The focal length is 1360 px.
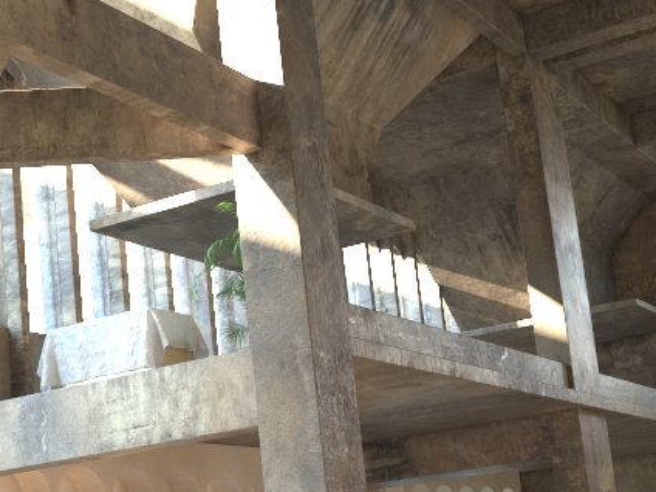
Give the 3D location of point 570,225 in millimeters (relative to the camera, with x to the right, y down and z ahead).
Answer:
(3368, -277, 19205)

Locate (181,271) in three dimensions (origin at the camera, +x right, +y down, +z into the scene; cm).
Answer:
(-660, 117, 6107)

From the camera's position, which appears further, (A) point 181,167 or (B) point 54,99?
(A) point 181,167

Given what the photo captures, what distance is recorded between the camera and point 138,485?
53.4 feet

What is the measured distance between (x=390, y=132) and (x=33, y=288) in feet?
53.8

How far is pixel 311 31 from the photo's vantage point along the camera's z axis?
12846 millimetres

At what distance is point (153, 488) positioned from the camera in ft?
53.3

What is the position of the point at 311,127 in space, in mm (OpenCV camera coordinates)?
(-152, -1065, 12414)

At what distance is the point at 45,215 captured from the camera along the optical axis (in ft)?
181

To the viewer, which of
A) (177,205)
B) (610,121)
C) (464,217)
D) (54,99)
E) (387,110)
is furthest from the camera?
(464,217)

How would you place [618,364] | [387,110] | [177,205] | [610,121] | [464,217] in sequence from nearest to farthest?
1. [177,205]
2. [387,110]
3. [610,121]
4. [464,217]
5. [618,364]

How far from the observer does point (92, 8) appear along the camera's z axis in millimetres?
10252

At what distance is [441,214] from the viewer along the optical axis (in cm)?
2477

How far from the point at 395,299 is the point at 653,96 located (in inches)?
217

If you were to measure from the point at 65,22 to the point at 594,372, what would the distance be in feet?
36.1

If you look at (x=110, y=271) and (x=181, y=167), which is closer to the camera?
(x=181, y=167)

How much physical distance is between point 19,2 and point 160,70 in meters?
1.65

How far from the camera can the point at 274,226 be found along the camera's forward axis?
1193 centimetres

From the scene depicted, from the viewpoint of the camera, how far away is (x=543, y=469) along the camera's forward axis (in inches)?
1081

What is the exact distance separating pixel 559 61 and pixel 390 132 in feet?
10.5

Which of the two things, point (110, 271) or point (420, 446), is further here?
point (420, 446)

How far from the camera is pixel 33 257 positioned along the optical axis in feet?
116

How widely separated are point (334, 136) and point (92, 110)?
5.66 meters
